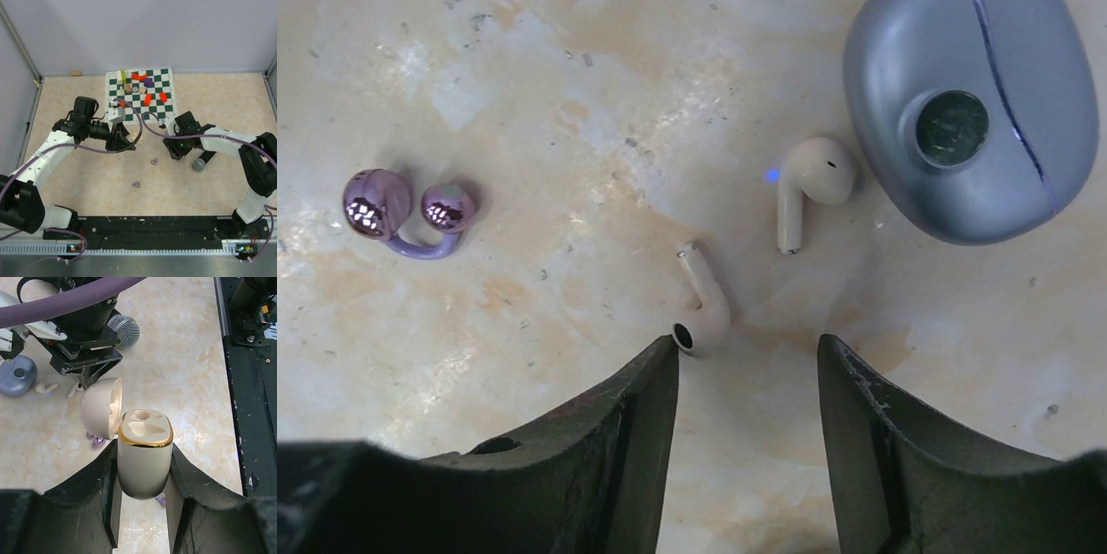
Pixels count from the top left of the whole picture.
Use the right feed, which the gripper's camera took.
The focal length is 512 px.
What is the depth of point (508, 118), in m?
0.13
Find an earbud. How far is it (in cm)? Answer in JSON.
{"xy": [704, 298], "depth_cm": 14.8}
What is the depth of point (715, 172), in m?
0.14
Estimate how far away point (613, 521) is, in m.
0.08
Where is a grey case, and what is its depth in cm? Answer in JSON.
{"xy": [969, 105], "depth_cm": 10.1}
